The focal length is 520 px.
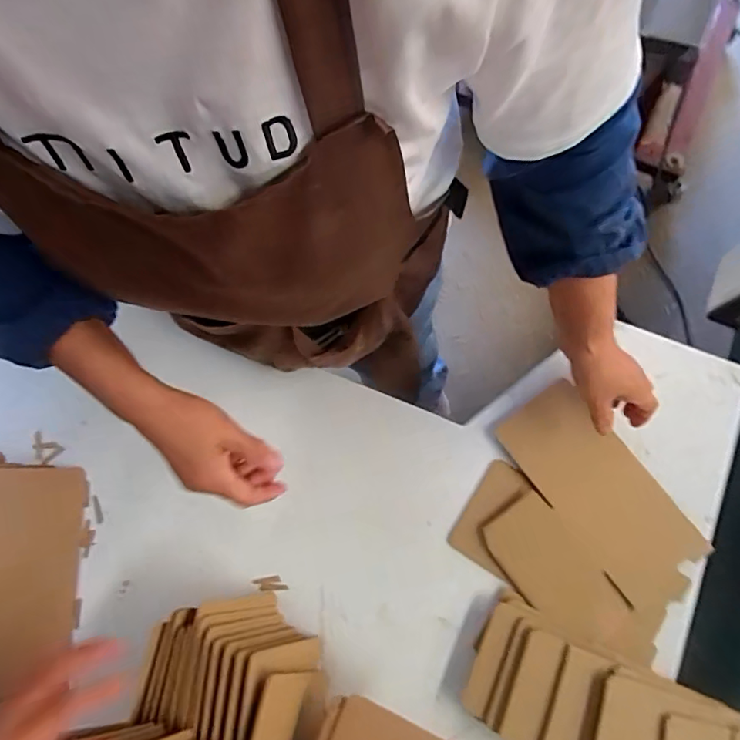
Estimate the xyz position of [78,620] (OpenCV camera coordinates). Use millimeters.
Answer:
(-318, 272, 561)

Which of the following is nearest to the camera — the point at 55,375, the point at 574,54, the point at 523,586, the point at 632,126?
the point at 574,54

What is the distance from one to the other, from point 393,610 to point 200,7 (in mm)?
558

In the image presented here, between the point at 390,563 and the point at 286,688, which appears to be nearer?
the point at 286,688

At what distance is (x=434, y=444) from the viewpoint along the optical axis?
607 mm

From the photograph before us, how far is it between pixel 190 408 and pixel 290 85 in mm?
285

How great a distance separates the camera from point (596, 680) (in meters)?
0.505

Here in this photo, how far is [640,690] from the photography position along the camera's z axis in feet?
1.632

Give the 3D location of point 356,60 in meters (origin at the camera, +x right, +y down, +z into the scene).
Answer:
(-0.006, -0.126, 0.210)

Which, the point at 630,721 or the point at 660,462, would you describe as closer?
the point at 630,721

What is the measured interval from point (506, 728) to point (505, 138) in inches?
20.81

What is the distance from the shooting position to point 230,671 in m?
0.470

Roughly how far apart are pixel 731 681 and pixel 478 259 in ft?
3.164

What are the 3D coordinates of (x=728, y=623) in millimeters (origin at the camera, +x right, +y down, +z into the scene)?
(385, 273, 553)

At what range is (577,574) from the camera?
0.546 meters

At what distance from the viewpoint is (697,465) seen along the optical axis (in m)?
0.576

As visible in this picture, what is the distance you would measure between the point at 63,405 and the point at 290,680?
40.2cm

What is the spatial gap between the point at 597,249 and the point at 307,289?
0.842ft

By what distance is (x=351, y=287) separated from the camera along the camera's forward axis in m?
0.364

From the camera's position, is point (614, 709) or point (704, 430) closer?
point (614, 709)

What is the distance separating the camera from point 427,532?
58.4 centimetres

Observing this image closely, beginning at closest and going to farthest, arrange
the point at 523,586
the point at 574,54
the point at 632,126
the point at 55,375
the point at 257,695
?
the point at 574,54 < the point at 632,126 < the point at 257,695 < the point at 523,586 < the point at 55,375

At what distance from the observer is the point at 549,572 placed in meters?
0.548
